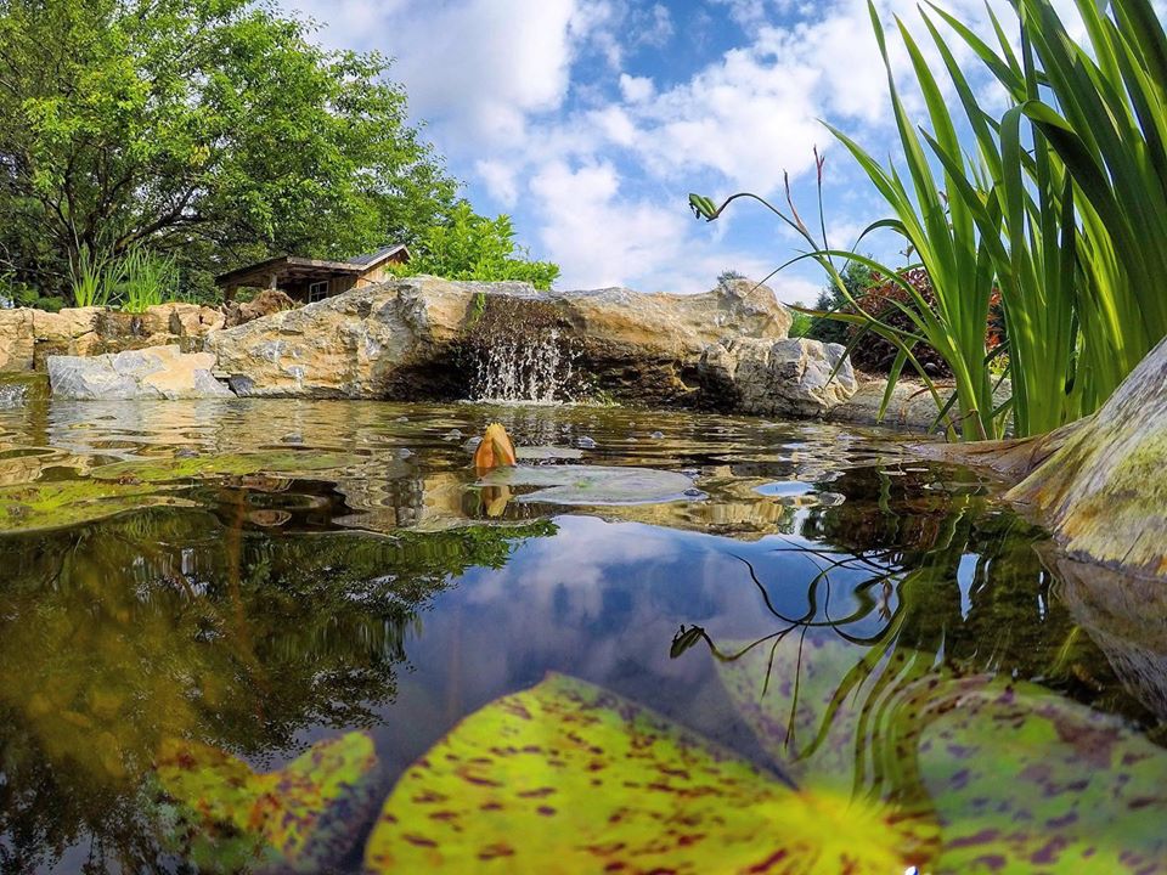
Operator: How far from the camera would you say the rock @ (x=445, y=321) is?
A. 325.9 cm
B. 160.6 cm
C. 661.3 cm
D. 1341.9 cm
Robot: A. 325.9 cm
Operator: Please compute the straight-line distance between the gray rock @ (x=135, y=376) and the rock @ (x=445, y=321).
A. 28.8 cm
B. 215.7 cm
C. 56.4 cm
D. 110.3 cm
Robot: D. 110.3 cm
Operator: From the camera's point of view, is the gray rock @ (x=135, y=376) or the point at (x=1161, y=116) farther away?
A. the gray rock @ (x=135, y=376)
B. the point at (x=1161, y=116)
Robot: A. the gray rock @ (x=135, y=376)
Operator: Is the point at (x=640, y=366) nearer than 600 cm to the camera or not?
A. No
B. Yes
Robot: B. Yes
